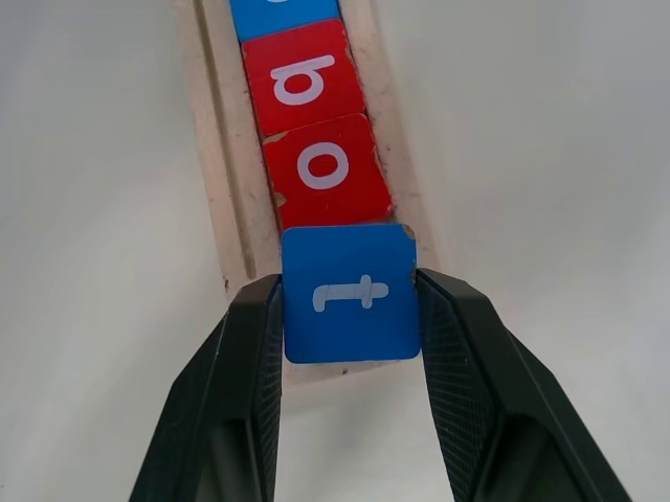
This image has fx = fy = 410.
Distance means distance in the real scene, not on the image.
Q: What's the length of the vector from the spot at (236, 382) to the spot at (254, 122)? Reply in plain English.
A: Taking depth into account, the spot at (236, 382) and the spot at (254, 122) are 85 mm apart.
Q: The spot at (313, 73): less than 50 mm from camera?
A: no
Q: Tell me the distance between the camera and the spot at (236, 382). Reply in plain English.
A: The depth of the spot at (236, 382) is 62 mm.
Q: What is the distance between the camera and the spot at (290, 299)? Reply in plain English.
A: The spot at (290, 299) is at a depth of 95 mm.
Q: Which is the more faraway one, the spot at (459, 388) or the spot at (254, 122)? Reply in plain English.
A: Of the spot at (459, 388) and the spot at (254, 122), the more distant from the viewpoint is the spot at (254, 122).
